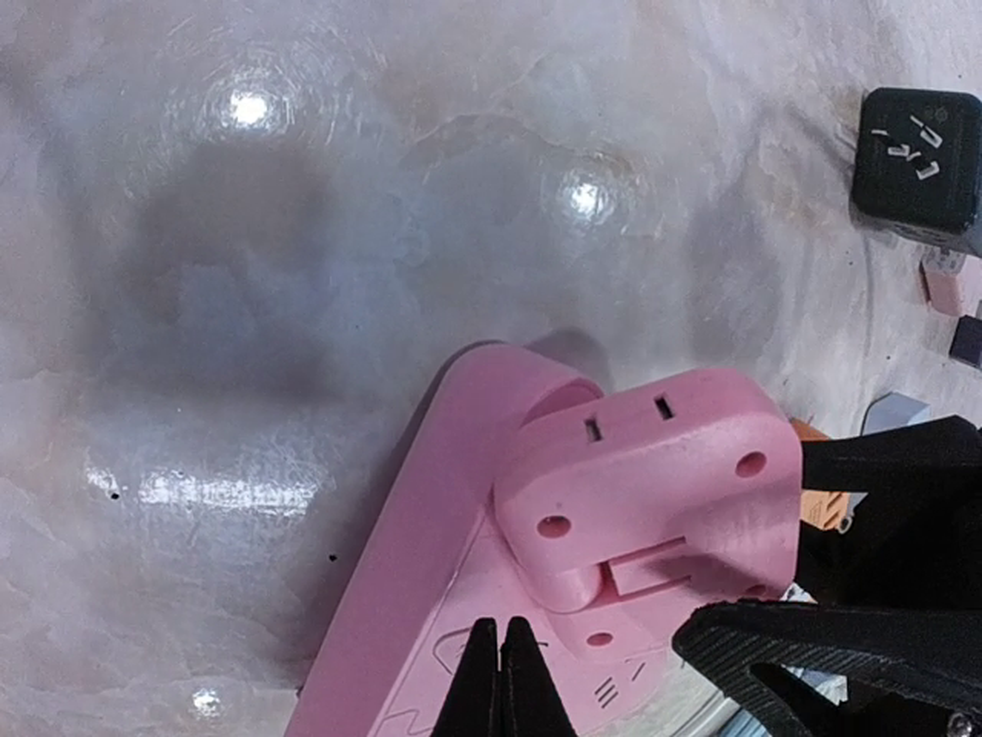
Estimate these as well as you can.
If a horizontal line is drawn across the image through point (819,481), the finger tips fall below it.
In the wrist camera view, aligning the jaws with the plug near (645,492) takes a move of 2.5 centimeters to the right and 2.9 centimeters up.
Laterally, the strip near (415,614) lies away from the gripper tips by 1.8 centimeters to the left.
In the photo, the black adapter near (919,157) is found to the right of the gripper.
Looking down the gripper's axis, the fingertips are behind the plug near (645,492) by 0.9 centimeters.
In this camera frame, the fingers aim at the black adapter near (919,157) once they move up.
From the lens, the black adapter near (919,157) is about 14.9 centimeters away.
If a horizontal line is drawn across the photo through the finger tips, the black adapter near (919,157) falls above it.
